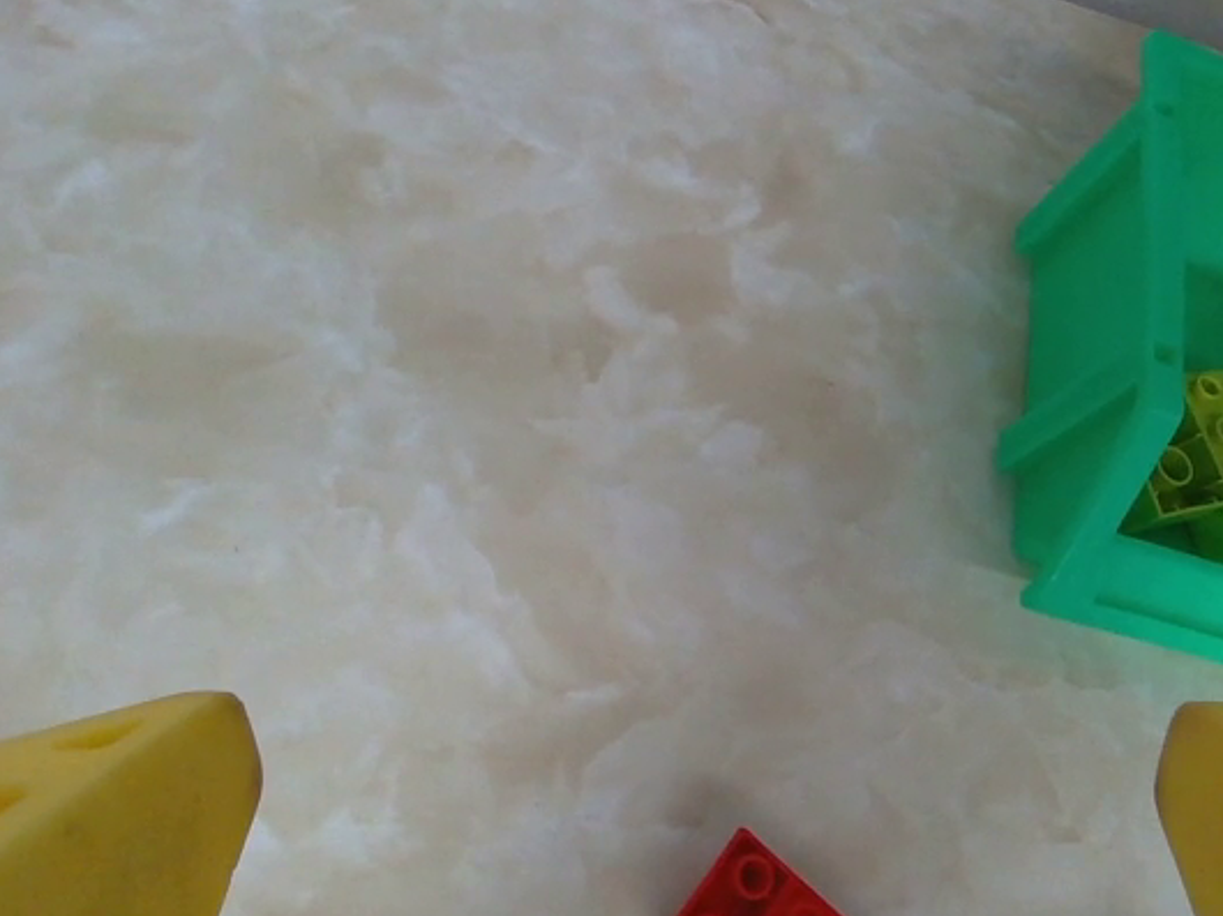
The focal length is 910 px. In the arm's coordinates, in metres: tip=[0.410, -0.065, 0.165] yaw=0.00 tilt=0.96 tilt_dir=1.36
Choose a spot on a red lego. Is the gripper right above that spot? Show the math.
Red lego: at (753, 912)
Spot straight below the gripper: (528, 820)
Gap right in the image ≈ 0.050 m
Gap up in the image ≈ -0.020 m
Image right, in the arm's axes = (cos(yaw), sin(yaw)) = (cos(0.00), sin(0.00)) = (1.000, 0.000)
Image up, in the arm's axes = (-sin(yaw), cos(yaw)) = (0.000, 1.000)
Move = gap right * image right + gap up * image up = 0.050 * (1.000, 0.000) + (-0.020) * (0.000, 1.000) = (0.050, -0.020) m
Target = tip + move = (0.410, -0.065) + (0.050, -0.020) = (0.460, -0.085) m
Distance to move = sqrt(0.050^2 + (-0.020)^2) = 0.054 m
Lined up (within 0.02 m)? 0.054 >= 0.02, so no
